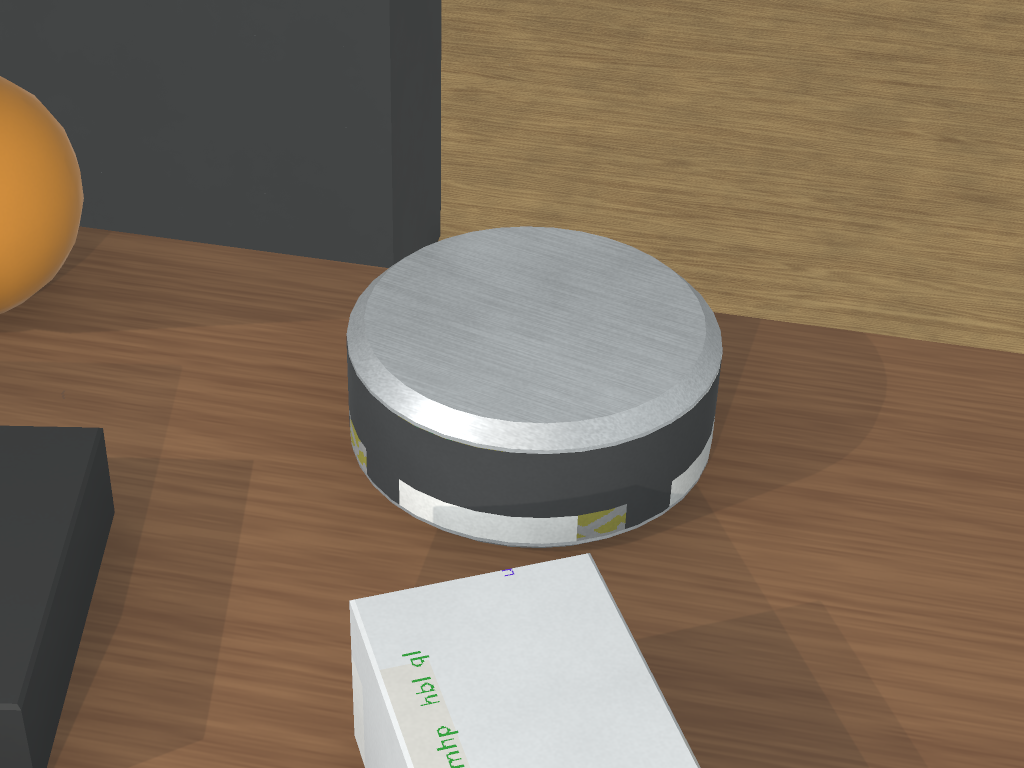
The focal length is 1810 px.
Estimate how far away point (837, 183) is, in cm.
200.6
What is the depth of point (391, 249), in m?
1.68
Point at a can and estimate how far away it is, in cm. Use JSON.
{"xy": [532, 386], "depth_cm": 38.7}
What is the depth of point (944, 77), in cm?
221.7
